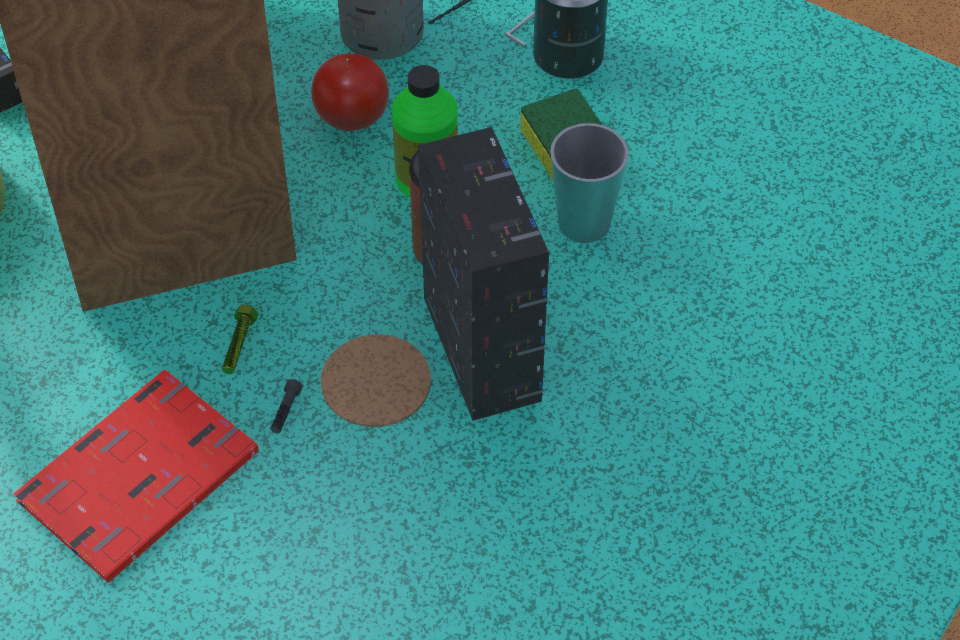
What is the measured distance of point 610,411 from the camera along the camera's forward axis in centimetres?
168.1

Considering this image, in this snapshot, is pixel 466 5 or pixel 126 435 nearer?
pixel 126 435

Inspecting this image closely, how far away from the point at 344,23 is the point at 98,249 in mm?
396

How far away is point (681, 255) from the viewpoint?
5.868ft

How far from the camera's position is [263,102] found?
160.3 centimetres

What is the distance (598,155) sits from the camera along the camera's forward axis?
1.774 metres

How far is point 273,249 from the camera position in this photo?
1.761m

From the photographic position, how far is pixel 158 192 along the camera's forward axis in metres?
1.651

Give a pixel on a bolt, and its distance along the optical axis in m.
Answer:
[286, 404], 1.671 m

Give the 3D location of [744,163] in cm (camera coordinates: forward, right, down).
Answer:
(185.8, 26.5, -15.7)

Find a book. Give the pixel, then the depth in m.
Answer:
[136,474], 1.627 m

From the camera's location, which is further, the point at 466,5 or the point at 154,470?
the point at 466,5

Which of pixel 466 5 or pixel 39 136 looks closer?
pixel 39 136

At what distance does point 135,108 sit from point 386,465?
0.380 m

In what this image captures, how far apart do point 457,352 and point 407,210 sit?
0.722ft

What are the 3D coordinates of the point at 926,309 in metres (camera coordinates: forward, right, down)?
(1.750, 0.421, -0.010)

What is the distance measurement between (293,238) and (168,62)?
275 millimetres

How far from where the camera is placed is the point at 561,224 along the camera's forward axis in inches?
70.60

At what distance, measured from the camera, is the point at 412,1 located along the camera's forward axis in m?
1.892
